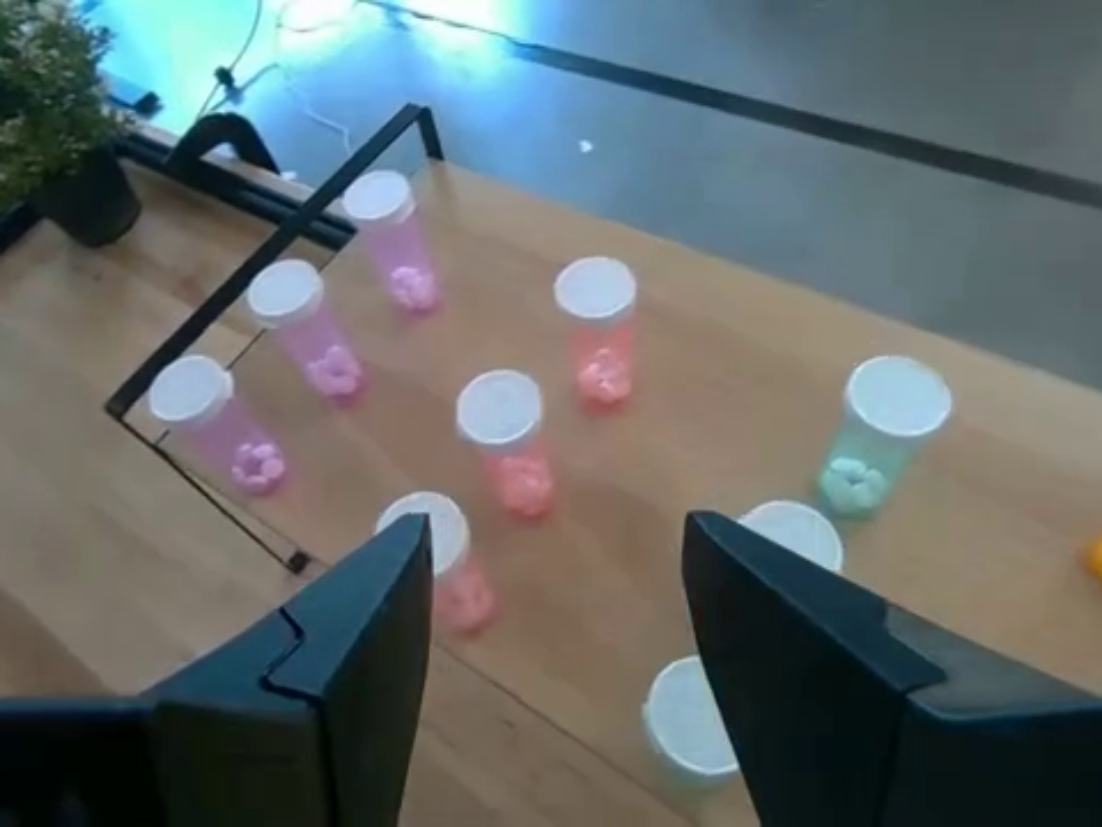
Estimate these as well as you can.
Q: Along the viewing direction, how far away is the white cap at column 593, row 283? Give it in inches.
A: Depth: 9.7 in.
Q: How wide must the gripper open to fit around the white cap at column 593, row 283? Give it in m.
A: The white cap at column 593, row 283: about 0.026 m.
